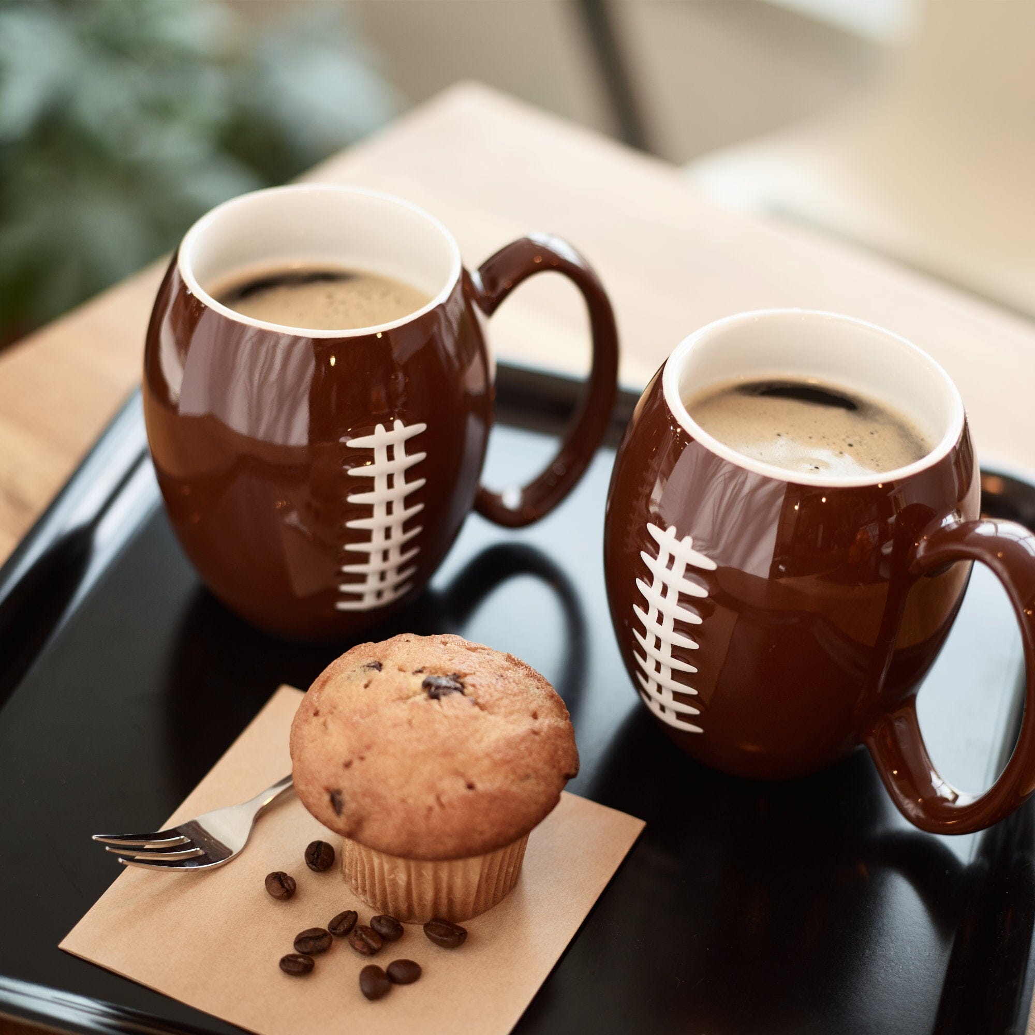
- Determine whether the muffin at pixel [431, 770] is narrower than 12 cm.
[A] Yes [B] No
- [A] Yes
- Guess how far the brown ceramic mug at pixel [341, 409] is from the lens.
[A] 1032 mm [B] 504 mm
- [B] 504 mm
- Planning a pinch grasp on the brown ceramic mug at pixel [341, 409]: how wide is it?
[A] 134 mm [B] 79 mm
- [A] 134 mm
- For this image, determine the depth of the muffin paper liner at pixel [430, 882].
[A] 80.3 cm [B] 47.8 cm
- [B] 47.8 cm
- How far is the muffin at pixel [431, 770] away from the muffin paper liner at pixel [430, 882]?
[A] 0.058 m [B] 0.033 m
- [B] 0.033 m
